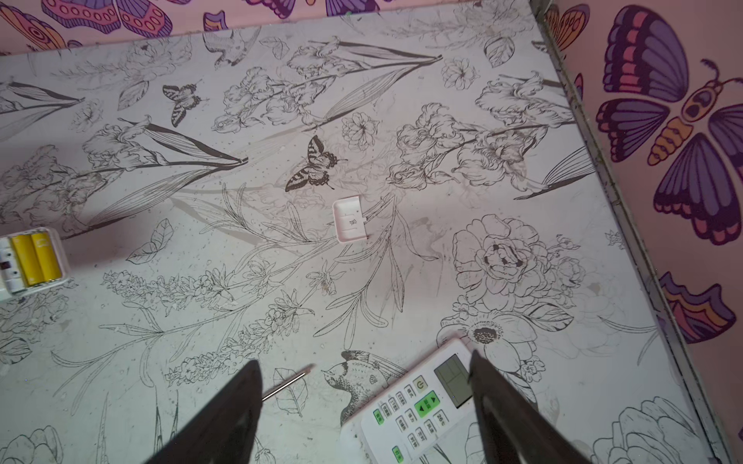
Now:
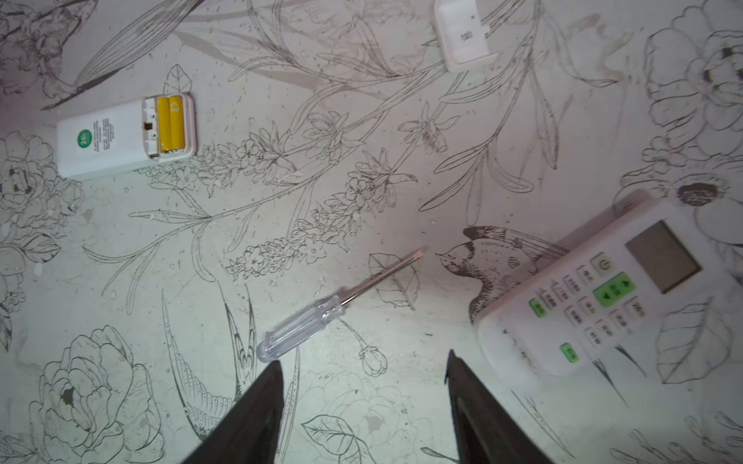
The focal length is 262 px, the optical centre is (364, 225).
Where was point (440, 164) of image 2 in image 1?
[331, 303]
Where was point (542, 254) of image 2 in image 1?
[391, 373]
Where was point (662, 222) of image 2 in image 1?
[455, 355]
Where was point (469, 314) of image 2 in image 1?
[340, 421]
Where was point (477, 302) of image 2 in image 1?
[346, 411]
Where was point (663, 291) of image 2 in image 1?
[457, 406]
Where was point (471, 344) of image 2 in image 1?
[340, 447]
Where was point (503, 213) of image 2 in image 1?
[368, 341]
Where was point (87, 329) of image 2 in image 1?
[29, 429]
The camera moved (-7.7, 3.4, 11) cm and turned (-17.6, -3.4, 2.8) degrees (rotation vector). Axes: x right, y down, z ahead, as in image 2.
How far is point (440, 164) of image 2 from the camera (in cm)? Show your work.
Match in image 1: (331, 303)
Lens distortion: small
Corrected for the turn = (331, 303) rotated by (17.6, 3.4, -2.8) degrees = (350, 221)
Parallax in x = 350 - 440 = -90 px
Pixels from centre = 350 - 364 = -14 px
Depth = (focal length * move right - pixels from centre * move ahead) / parallax = (262 * (-7.7) - (-14) * 11) / (-90) = (-2017.4 - (-154)) / (-90) = -1863.4 / (-90) = 20.7 cm
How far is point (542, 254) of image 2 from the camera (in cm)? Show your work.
Match in image 1: (391, 373)
Lens distortion: small, but non-square pixels can throw off triangulation
Depth: about 18.6 cm
